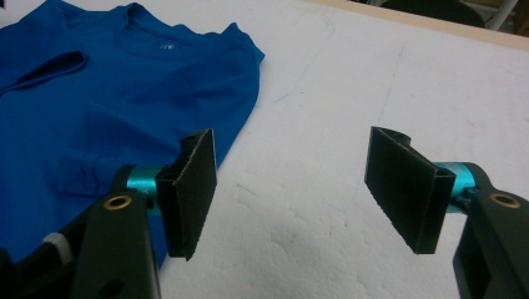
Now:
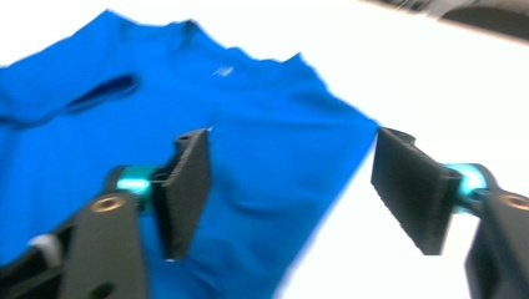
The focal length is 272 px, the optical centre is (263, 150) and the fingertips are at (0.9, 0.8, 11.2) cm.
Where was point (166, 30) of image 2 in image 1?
[112, 13]
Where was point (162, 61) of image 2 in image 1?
[110, 40]
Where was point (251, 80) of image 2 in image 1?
[194, 50]
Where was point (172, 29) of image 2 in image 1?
[119, 11]
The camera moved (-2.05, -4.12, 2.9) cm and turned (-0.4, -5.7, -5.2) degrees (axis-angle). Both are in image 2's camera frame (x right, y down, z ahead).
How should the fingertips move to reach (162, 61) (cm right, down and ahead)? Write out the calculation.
Match in image 1: (110, 40)
Lens distortion: small
With the camera's turn undone = (110, 40) rotated by (0.4, 5.7, 5.2) degrees = (153, 31)
Parallax in y = 31 - 61 = -30 px
Pixels from centre = 31 - 150 = -119 px
Depth = (focal length · move down - pixels from centre · move ahead) / parallax = (272 · (-4.12) - (-119) · 2.9) / (-30) = (-1120.64 - (-345.1)) / (-30) = -775.54 / (-30) = 25.9 cm
Right of the camera = (x - centre x) · depth / focal length = (162 - 263) · 25.9 / 272 = -9.6 cm
Down from the camera = (y - centre y) · depth / focal length = (61 - 150) · 25.9 / 272 = -8.5 cm
From the fingertips = (right, down, depth) - fingertips = (-9.6, -8.5, 25.9) - (0.9, 0.8, 11.2) = (-10.5, -9.3, 14.7) cm
Between the fingers? no
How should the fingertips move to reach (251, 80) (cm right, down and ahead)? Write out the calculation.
Match in image 1: (194, 50)
Lens distortion: small
With the camera's turn undone = (194, 50) rotated by (0.4, 5.7, 5.2) degrees = (231, 45)
Parallax in y = 45 - 80 = -35 px
Pixels from centre = 45 - 150 = -105 px
Depth = (focal length · move down - pixels from centre · move ahead) / parallax = (272 · (-4.12) - (-105) · 2.9) / (-35) = (-1120.64 - (-304.5)) / (-35) = -816.14 / (-35) = 23.3 cm
Right of the camera = (x - centre x) · depth / focal length = (251 - 263) · 23.3 / 272 = -1.0 cm
Down from the camera = (y - centre y) · depth / focal length = (80 - 150) · 23.3 / 272 = -6.0 cm
From the fingertips = (right, down, depth) - fingertips = (-1.0, -6.0, 23.3) - (0.9, 0.8, 11.2) = (-1.9, -6.8, 12.1) cm
Between the fingers? no
